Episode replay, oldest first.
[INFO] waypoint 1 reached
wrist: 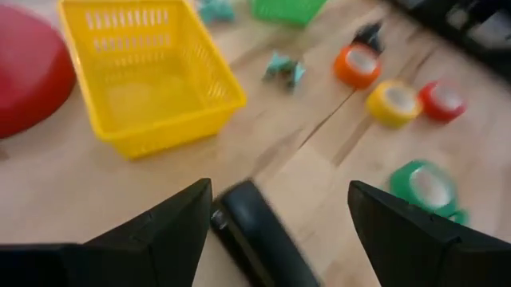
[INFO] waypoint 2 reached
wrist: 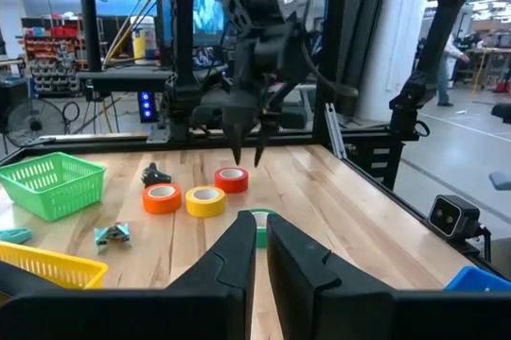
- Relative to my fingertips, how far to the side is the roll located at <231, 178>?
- Left 1.4 cm
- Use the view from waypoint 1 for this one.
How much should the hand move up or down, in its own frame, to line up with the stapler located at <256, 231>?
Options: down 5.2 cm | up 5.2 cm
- down 5.2 cm
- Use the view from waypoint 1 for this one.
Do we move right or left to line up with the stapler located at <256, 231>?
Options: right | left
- left
